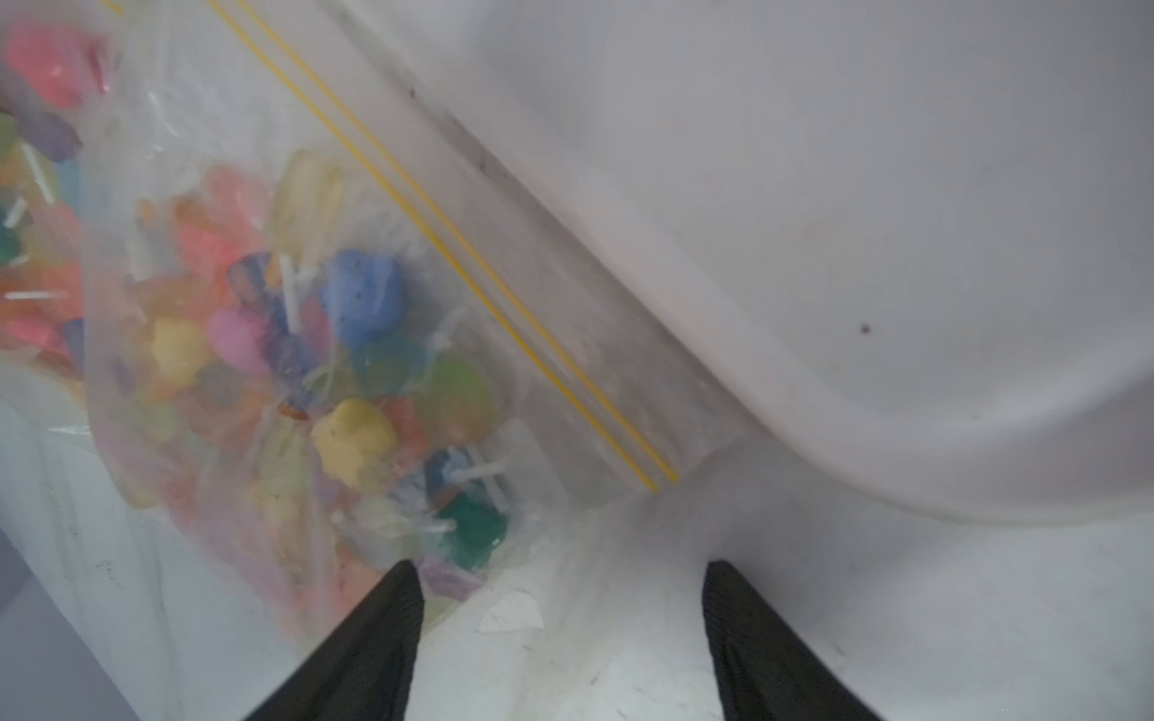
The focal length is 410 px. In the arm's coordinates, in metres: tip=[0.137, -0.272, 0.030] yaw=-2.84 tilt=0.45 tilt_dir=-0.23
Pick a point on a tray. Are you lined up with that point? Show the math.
Tray: pixel (874, 219)
Going straight down, the gripper lands at: (589, 543)
Error right in the picture ≈ 0.050 m
Error up in the picture ≈ 0.077 m
Picture right, in the arm's axes = (cos(yaw), sin(yaw)) = (cos(-2.84), sin(-2.84)) = (-0.955, -0.297)
Picture up, in the arm's axes = (-sin(yaw), cos(yaw)) = (0.297, -0.955)
Move = error right · picture right + error up · picture up = 0.050 · (-0.955, -0.297) + 0.077 · (0.297, -0.955) = (-0.025, -0.088) m
Goal = tip + move = (0.137, -0.272) + (-0.025, -0.088) = (0.112, -0.360) m
Length of the move = √((-0.025)² + (-0.088)²) = 0.091 m
Lined up (within 0.02 m)? 0.091 ≥ 0.02, so no
